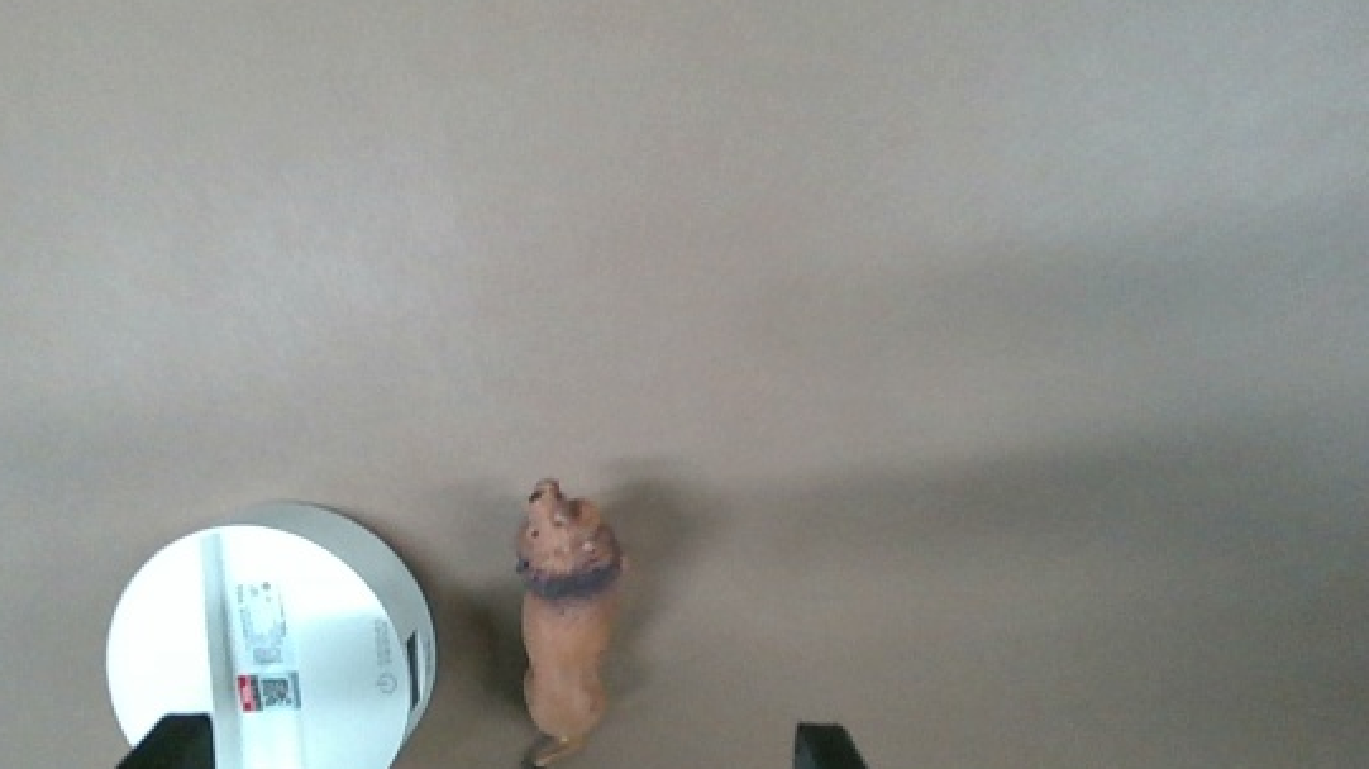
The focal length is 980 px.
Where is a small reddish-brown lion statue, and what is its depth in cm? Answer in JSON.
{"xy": [565, 623], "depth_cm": 31.4}
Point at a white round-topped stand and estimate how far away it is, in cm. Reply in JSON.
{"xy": [266, 658], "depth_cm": 35.8}
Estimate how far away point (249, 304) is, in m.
0.377
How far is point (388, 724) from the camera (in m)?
0.353
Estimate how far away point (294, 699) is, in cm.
35.8
